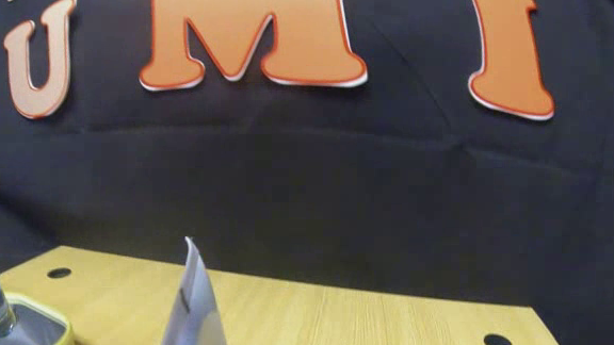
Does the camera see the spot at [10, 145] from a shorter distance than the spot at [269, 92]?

No

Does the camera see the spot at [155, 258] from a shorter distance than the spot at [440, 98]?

No

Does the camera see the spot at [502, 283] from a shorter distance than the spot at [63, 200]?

Yes

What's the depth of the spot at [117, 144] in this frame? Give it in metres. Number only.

0.556

